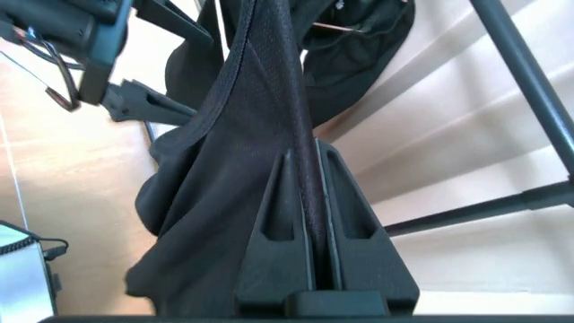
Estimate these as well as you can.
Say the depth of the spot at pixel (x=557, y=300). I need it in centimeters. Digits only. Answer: 53.4
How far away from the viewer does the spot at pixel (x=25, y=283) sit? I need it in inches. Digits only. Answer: 26.5
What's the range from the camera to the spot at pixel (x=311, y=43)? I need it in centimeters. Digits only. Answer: 50.3
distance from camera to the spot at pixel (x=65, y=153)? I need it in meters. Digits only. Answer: 0.988
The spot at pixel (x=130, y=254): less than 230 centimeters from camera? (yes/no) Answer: Yes
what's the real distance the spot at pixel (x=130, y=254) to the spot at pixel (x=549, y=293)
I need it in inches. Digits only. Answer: 44.4
